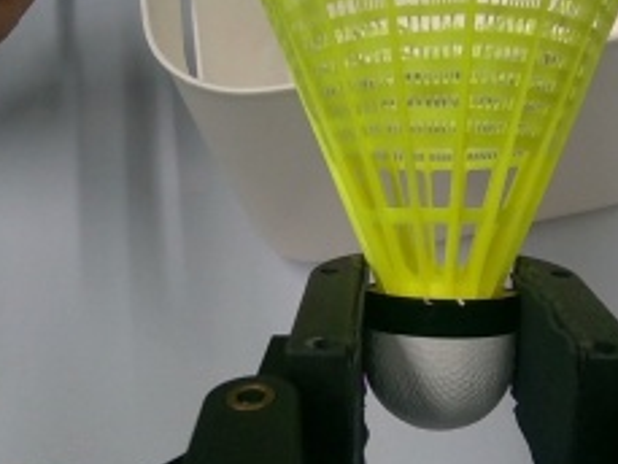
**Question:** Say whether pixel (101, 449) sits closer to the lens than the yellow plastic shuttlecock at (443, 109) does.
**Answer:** no

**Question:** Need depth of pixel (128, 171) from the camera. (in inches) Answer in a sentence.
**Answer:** Measured from the camera, pixel (128, 171) is 13.9 in away.

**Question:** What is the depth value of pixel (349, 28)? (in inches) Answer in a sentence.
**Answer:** The estimated depth of pixel (349, 28) from the camera is 2.7 in.

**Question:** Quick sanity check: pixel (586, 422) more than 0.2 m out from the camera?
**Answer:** no

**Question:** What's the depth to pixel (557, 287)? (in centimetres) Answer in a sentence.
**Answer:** From the lens, pixel (557, 287) is about 8.5 cm away.

